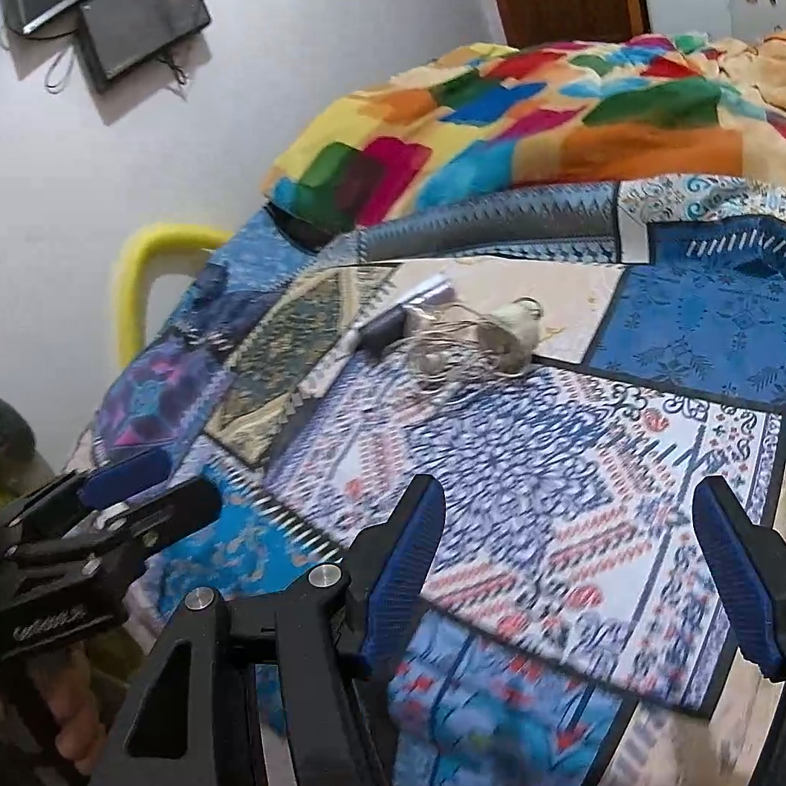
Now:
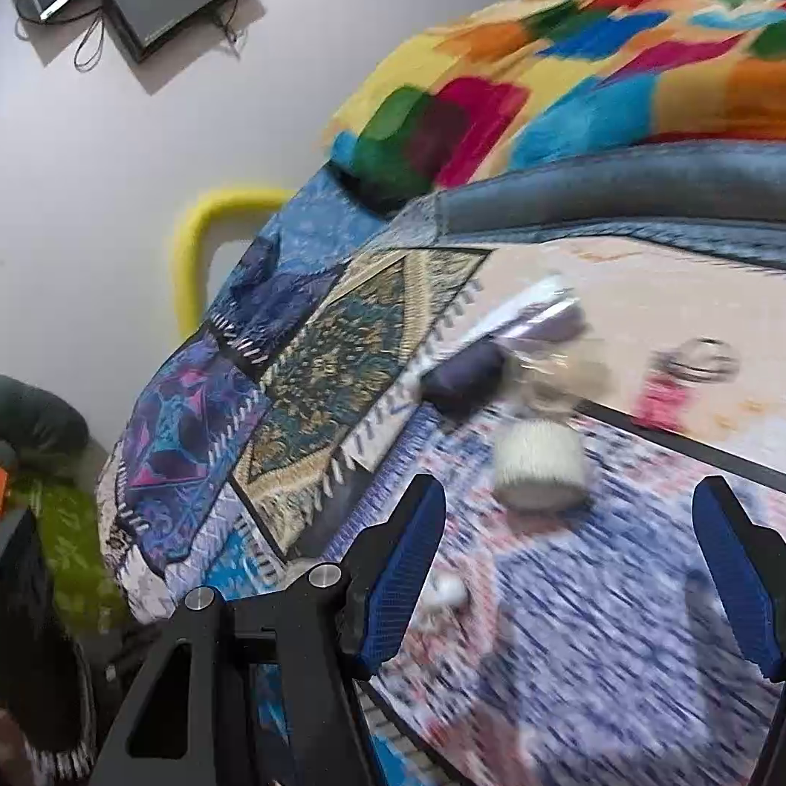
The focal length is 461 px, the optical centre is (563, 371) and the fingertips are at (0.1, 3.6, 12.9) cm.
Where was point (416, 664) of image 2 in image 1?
[349, 502]
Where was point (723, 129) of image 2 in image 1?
[560, 176]
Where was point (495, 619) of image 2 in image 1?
[399, 461]
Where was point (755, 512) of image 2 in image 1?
[550, 381]
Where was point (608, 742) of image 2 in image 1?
[469, 521]
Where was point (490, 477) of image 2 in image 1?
[398, 385]
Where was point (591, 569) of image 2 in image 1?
[457, 423]
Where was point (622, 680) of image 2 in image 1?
[476, 480]
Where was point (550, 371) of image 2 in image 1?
[434, 325]
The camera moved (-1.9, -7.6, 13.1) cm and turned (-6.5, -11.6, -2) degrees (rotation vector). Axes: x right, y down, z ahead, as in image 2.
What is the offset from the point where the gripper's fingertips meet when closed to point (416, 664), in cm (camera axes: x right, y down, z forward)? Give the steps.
Same point in image 1: (349, 502)
Lens distortion: too large to triangulate
Estimated depth ≈ 15.9 cm
Right of the camera ≈ -6.2 cm
Down from the camera ≈ 12.5 cm
Offset = (right, down, depth) − fingertips = (-6.2, 12.5, 15.9) − (0.1, 3.6, 12.9) = (-6.3, 8.9, 3.0) cm
Between the fingers? no
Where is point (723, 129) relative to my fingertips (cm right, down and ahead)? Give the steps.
Same point in image 1: (560, 176)
Lens distortion: too large to triangulate
Estimated depth ≈ 25.8 cm
Right of the camera ≈ 10.4 cm
Down from the camera ≈ -15.8 cm
Offset = (right, down, depth) − fingertips = (10.4, -15.8, 25.8) − (0.1, 3.6, 12.9) = (10.3, -19.4, 12.9) cm
Between the fingers? no
